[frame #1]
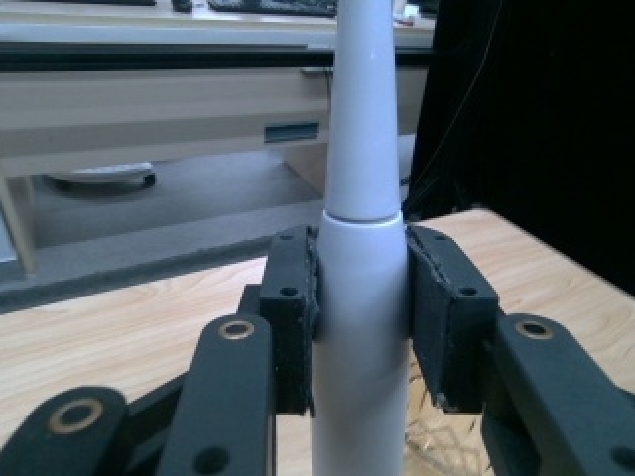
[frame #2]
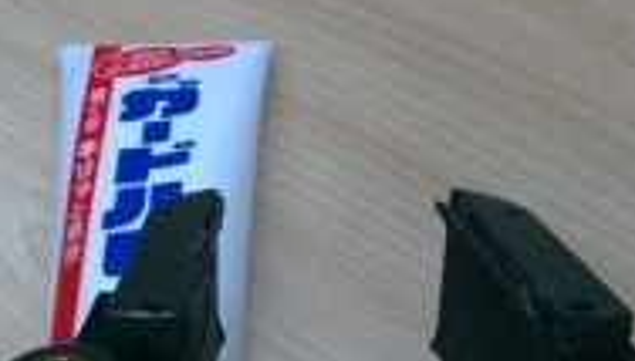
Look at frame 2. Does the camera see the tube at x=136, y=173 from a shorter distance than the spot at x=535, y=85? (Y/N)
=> Y
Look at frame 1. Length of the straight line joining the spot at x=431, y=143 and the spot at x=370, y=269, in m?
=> 1.47 m
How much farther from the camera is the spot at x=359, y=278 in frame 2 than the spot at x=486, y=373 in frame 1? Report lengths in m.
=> 0.11 m
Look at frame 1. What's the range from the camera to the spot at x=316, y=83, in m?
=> 1.45 m
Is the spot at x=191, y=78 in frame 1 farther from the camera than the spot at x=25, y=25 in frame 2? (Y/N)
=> Y
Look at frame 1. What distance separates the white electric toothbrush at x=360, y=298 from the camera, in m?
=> 0.09 m
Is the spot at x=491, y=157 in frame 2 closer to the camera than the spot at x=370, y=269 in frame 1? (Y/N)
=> N
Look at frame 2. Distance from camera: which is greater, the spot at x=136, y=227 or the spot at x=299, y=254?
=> the spot at x=299, y=254
